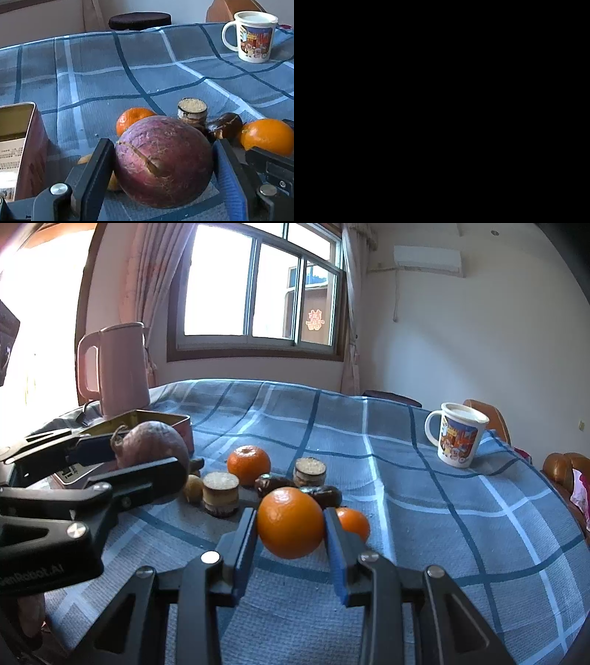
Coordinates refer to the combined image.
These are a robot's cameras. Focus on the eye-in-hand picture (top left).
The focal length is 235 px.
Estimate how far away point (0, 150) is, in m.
0.218
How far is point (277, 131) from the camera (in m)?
0.148
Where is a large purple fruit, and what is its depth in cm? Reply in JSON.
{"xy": [163, 160], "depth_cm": 9.3}
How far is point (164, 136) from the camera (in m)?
0.100
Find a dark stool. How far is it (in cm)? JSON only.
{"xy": [140, 20], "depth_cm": 210.9}
